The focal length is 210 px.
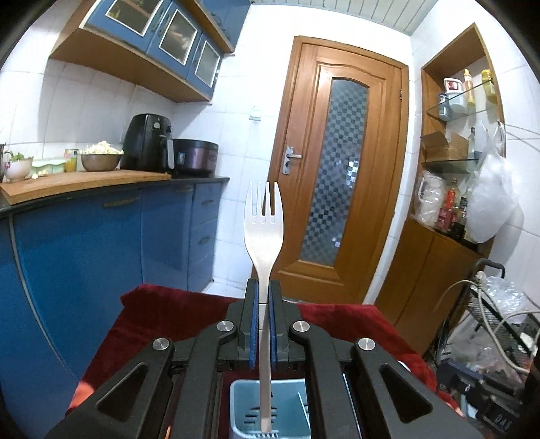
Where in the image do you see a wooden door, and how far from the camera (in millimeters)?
(338, 176), 1225 millimeters

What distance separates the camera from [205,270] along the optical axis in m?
1.367

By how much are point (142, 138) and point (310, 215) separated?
105.8 cm

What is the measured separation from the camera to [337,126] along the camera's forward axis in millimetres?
1142

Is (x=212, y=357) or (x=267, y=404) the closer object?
(x=212, y=357)

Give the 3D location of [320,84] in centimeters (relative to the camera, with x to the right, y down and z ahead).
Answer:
(35.9, -95.1, 107.8)

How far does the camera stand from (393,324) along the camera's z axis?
0.917m

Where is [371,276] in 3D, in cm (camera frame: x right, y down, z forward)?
(75.3, 32.1, 132.2)

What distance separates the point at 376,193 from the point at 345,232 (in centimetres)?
33.5

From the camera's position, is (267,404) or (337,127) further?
(337,127)

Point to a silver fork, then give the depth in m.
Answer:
[264,223], 0.140 m

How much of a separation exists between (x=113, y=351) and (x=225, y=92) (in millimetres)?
1486

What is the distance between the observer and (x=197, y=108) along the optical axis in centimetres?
123.0

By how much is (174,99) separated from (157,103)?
15.4 cm

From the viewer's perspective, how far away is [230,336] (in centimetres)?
7.5

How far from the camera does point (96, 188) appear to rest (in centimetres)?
39.2

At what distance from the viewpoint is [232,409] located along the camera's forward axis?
4.44 inches

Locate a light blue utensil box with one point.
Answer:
[246, 409]

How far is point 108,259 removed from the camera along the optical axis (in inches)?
19.38

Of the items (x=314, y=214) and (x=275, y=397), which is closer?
(x=275, y=397)
